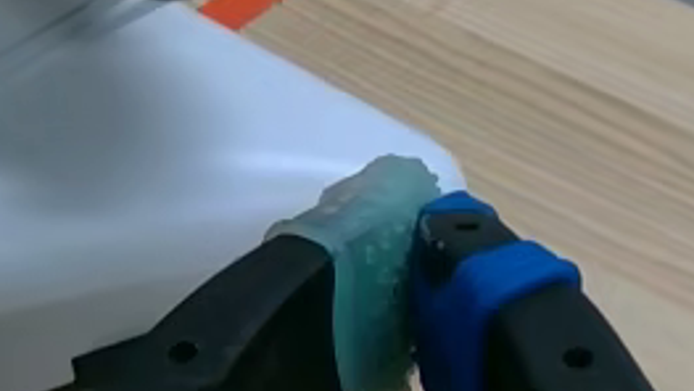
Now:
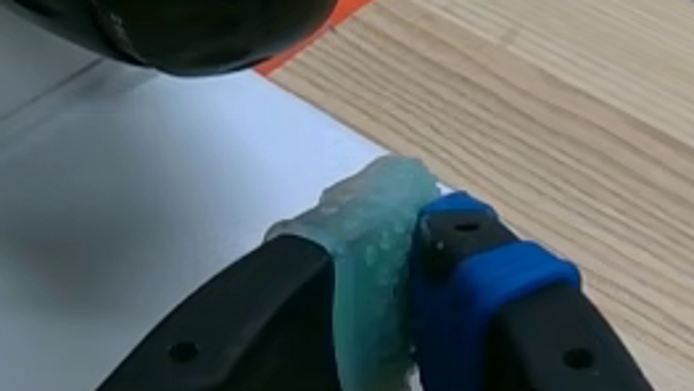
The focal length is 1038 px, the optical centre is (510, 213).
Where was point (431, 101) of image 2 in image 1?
[371, 61]
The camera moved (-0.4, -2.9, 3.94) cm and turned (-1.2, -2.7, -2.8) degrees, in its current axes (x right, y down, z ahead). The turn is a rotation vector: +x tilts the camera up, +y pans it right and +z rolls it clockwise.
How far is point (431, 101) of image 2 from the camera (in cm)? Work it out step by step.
Match in image 1: (371, 61)
Lens distortion: small
With the camera's turn undone = (371, 61) rotated by (1.2, 2.7, 2.8) degrees = (428, 34)
Parallax in y = 34 - 101 = -67 px
Pixels from centre = 34 - 213 = -179 px
Depth = (focal length * move down - pixels from centre * move ahead) / parallax = (1038 * (-2.9) - (-179) * 3.94) / (-67) = (-3010.2 - (-705.26)) / (-67) = -2304.94 / (-67) = 34.4 cm
